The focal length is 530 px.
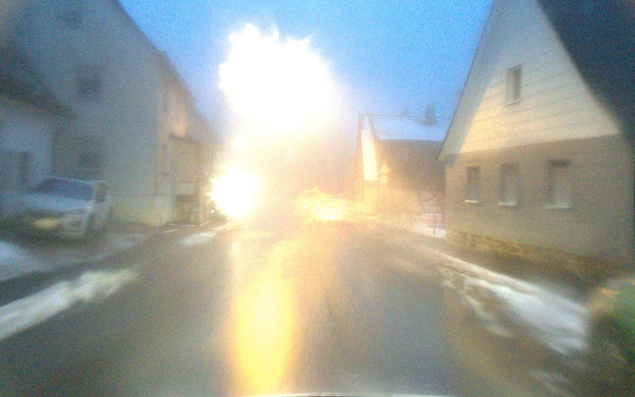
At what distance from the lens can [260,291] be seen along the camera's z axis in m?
8.48

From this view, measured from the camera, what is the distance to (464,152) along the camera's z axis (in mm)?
15918

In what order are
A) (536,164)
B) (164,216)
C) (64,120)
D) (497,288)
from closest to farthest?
1. (497,288)
2. (536,164)
3. (64,120)
4. (164,216)

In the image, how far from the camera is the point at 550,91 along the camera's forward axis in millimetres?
11812

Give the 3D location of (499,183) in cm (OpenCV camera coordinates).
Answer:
(459, -28, 1385)

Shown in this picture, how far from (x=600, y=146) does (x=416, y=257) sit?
519 cm

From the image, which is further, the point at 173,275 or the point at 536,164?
the point at 536,164

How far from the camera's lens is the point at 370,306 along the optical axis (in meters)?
7.38

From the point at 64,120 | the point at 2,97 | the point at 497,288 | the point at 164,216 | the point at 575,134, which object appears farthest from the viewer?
the point at 164,216

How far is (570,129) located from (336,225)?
59.1ft

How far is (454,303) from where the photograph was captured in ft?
25.1

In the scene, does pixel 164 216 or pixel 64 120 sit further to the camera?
pixel 164 216

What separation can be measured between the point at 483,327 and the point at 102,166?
60.9 feet

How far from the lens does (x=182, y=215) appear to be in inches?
1098

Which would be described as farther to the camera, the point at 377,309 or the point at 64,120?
the point at 64,120

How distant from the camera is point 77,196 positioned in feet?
45.6

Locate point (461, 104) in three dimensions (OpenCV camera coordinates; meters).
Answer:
(4.07, -2.55, 15.69)

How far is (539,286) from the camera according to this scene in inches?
361

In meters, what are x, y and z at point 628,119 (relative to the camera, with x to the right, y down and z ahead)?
(5.41, -1.28, 9.44)

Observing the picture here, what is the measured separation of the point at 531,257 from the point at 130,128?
15813 millimetres

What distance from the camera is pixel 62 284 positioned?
797 centimetres

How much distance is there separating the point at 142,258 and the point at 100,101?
1114 centimetres

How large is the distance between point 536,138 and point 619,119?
277 centimetres
